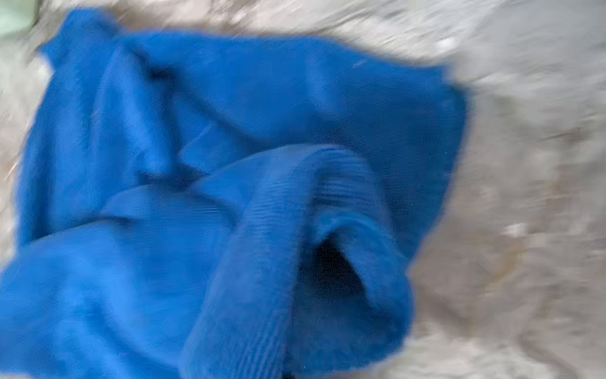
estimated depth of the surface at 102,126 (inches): 8.2
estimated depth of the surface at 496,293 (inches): 6.5
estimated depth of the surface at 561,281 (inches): 6.3
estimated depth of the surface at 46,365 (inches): 8.0
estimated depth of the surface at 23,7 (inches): 9.8
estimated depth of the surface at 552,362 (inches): 6.3
